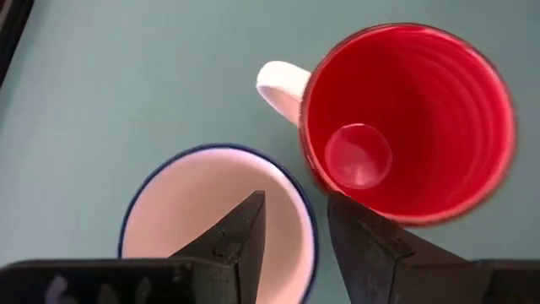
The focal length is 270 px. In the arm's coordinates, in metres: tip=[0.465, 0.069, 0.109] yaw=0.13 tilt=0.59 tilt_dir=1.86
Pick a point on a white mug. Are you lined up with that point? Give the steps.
White mug: at (203, 181)
Where the gripper would land: (297, 202)
Gap right in the picture ≈ -0.041 m
Gap up in the picture ≈ 0.010 m
Picture right, in the arm's axes = (cos(yaw), sin(yaw)) = (cos(0.13), sin(0.13)) = (0.992, 0.130)
Picture up, in the arm's axes = (-sin(yaw), cos(yaw)) = (-0.130, 0.992)
Move = gap right × picture right + gap up × picture up = -0.041 × (0.992, 0.130) + 0.010 × (-0.130, 0.992) = (-0.042, 0.005) m
Target = tip + move = (0.465, 0.069) + (-0.042, 0.005) = (0.423, 0.074) m
Length of the move = √((-0.042)² + 0.005²) = 0.042 m
Lined up (within 0.02 m)? 0.042 ≥ 0.02, so no
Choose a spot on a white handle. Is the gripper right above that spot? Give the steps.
White handle: at (282, 78)
Where the gripper would land: (297, 202)
Gap right in the picture ≈ -0.007 m
Gap up in the picture ≈ 0.065 m
Picture right, in the arm's axes = (cos(yaw), sin(yaw)) = (cos(0.13), sin(0.13)) = (0.992, 0.130)
Picture up, in the arm's axes = (-sin(yaw), cos(yaw)) = (-0.130, 0.992)
Move = gap right × picture right + gap up × picture up = -0.007 × (0.992, 0.130) + 0.065 × (-0.130, 0.992) = (-0.015, 0.064) m
Target = tip + move = (0.465, 0.069) + (-0.015, 0.064) = (0.450, 0.133) m
Length of the move = √((-0.015)² + 0.064²) = 0.066 m
Lined up (within 0.02 m)? 0.066 ≥ 0.02, so no
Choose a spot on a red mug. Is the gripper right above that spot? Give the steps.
Red mug: at (403, 94)
Where the gripper would land: (297, 202)
Gap right in the picture ≈ 0.063 m
Gap up in the picture ≈ 0.065 m
Picture right, in the arm's axes = (cos(yaw), sin(yaw)) = (cos(0.13), sin(0.13)) = (0.992, 0.130)
Picture up, in the arm's axes = (-sin(yaw), cos(yaw)) = (-0.130, 0.992)
Move = gap right × picture right + gap up × picture up = 0.063 × (0.992, 0.130) + 0.065 × (-0.130, 0.992) = (0.054, 0.073) m
Target = tip + move = (0.465, 0.069) + (0.054, 0.073) = (0.519, 0.142) m
Length of the move = √(0.054² + 0.073²) = 0.091 m
Lined up (within 0.02 m)? 0.091 ≥ 0.02, so no
